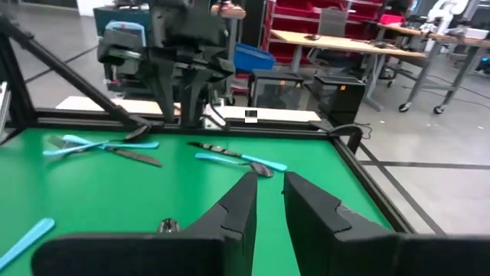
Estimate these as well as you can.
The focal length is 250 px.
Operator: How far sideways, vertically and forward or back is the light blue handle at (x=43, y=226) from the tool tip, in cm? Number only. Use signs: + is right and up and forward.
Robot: -29.1, -17.5, 17.7
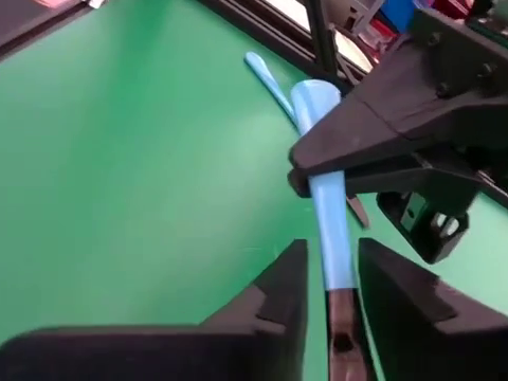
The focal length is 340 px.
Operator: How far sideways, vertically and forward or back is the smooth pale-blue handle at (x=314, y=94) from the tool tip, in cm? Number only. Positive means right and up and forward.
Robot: -0.4, 4.5, 3.8
